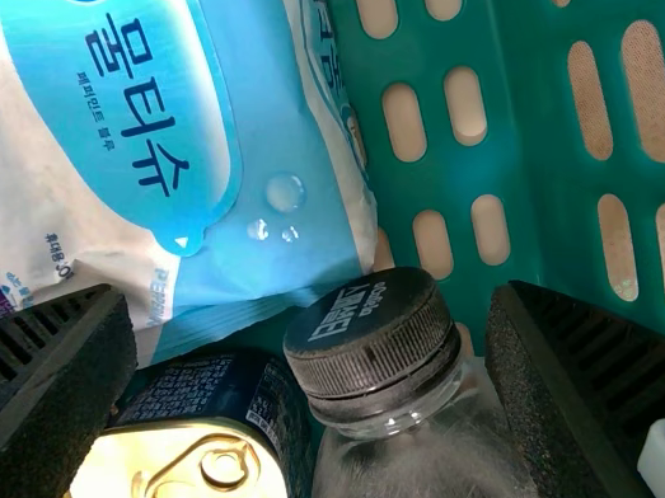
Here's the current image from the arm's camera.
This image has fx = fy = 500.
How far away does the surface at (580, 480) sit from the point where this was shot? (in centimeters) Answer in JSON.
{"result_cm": 6.9}

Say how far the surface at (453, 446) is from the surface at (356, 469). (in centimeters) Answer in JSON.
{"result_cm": 2.3}

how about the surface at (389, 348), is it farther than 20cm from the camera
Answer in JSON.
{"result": false}

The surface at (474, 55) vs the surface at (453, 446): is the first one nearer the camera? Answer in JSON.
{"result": false}

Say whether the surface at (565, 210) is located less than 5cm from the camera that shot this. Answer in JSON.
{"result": false}

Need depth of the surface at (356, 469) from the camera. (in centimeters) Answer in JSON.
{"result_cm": 11.4}

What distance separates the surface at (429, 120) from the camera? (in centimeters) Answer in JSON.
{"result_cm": 14.4}

